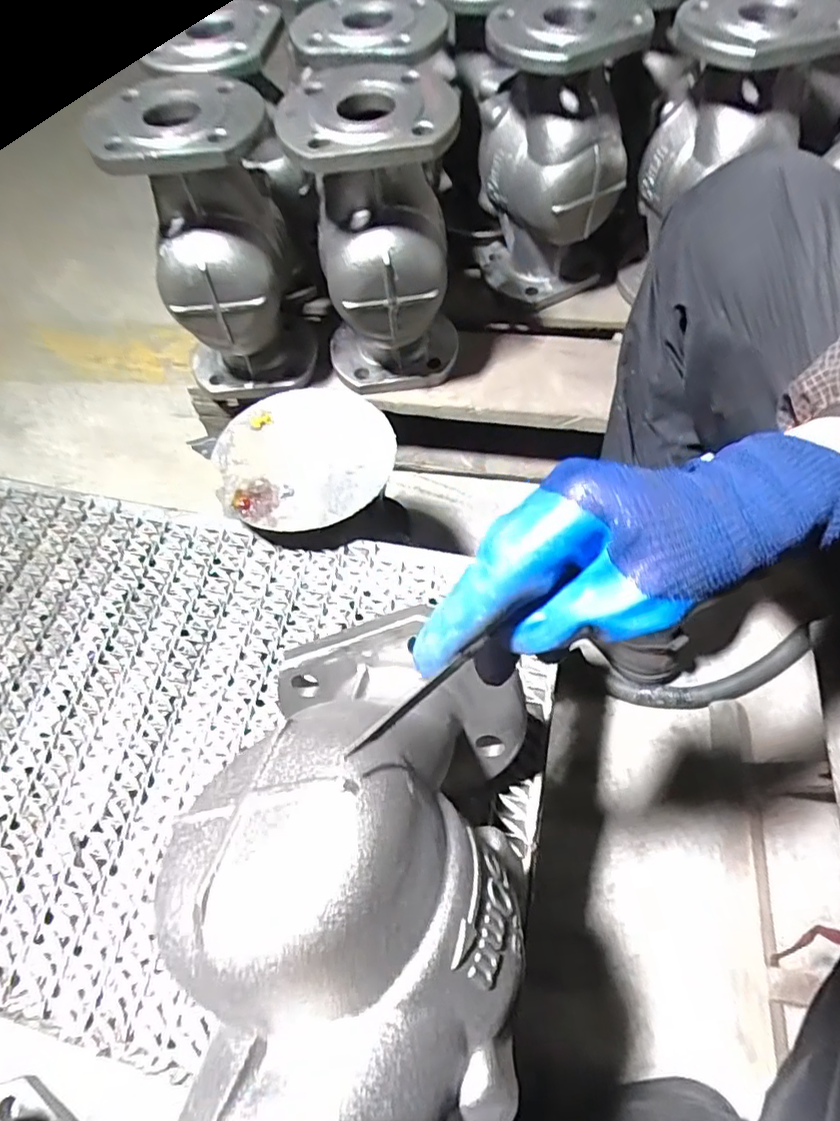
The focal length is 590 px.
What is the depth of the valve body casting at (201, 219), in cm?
62.7
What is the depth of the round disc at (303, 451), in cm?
54.5
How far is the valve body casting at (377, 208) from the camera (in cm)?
63.0
